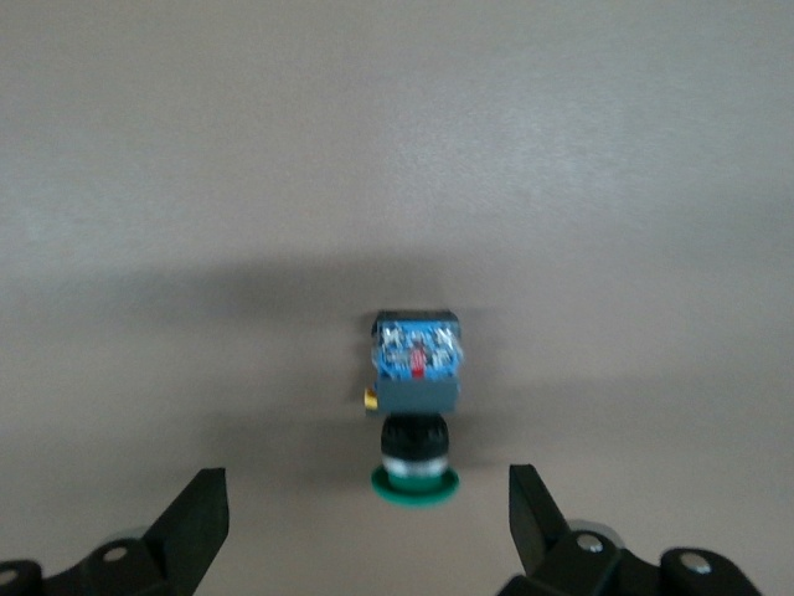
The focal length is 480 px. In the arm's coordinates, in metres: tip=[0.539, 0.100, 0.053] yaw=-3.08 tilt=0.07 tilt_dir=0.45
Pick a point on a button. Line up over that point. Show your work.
Button: pixel (417, 399)
Going straight down, the gripper lands at: (377, 436)
Error right in the picture ≈ 0.016 m
Error up in the picture ≈ 0.017 m
Picture right, in the arm's axes = (cos(yaw), sin(yaw)) = (cos(-3.08), sin(-3.08)) = (-0.998, -0.062)
Picture up, in the arm's axes = (-sin(yaw), cos(yaw)) = (0.062, -0.998)
Move = error right · picture right + error up · picture up = 0.016 · (-0.998, -0.062) + 0.017 · (0.062, -0.998) = (-0.015, -0.018) m
New position = tip + move = (0.539, 0.100) + (-0.015, -0.018) = (0.524, 0.082) m
Length of the move = √((-0.015)² + (-0.018)²) = 0.023 m
Lined up before the move (within 0.02 m)? 0.023 ≥ 0.02, so no
